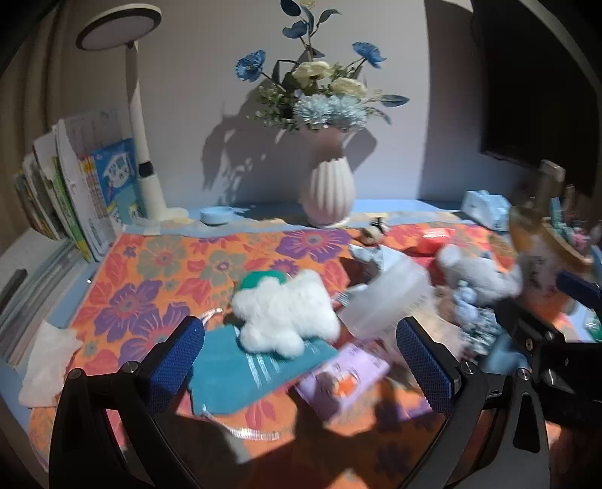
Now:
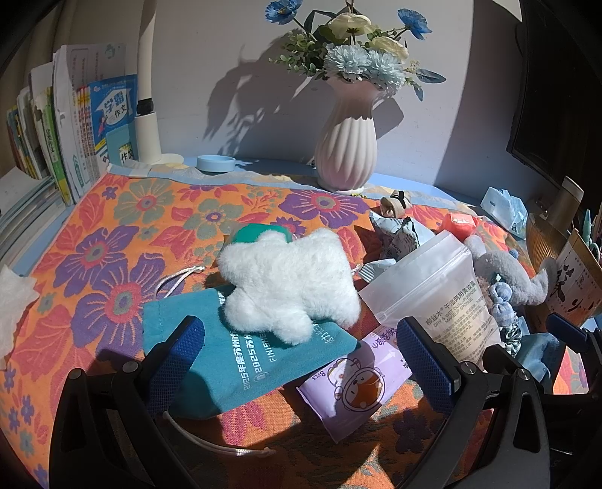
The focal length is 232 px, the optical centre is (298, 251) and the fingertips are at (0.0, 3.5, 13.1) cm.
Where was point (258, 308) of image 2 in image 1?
[263, 335]
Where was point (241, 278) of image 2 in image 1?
[249, 315]
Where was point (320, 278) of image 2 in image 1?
[304, 309]
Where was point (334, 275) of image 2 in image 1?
[316, 305]
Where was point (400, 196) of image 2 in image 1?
[378, 223]
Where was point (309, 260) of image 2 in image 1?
[296, 296]
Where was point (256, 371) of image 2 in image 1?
[266, 378]
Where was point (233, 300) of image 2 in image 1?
[245, 331]
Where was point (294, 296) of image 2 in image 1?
[287, 324]
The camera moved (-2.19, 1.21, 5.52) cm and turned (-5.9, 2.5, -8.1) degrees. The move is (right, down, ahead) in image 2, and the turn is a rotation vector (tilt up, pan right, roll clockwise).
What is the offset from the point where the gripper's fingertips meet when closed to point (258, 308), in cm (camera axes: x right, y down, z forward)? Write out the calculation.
In image 1: (263, 335)
Lens distortion: too large to triangulate
Depth ~ 13.0 cm
Right of the camera = (x - centre x) * depth / focal length = (258 - 298) * 13.0 / 232 = -2.2 cm
Down from the camera = (y - centre y) * depth / focal length = (308 - 251) * 13.0 / 232 = 3.2 cm
Offset = (right, down, depth) - fingertips = (-2.2, 3.2, 13.0) - (0.0, 3.5, 13.1) = (-2.2, -0.3, -0.1) cm
Between the fingers? maybe
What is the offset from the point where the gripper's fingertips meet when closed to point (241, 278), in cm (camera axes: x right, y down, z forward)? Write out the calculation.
In image 1: (249, 315)
Lens distortion: small
Corrected for the turn = (249, 315) rotated by (5.9, -2.5, 8.1) degrees = (233, 282)
Shift in x = 233 - 241 = -8 px, too small to triangulate
Depth ~ 13.7 cm
Right of the camera = (x - centre x) * depth / focal length = (241 - 298) * 13.7 / 232 = -3.4 cm
Down from the camera = (y - centre y) * depth / focal length = (278 - 251) * 13.7 / 232 = 1.6 cm
Offset = (right, down, depth) - fingertips = (-3.4, 1.6, 13.7) - (0.0, 3.5, 13.1) = (-3.4, -1.9, 0.6) cm
Between the fingers? maybe
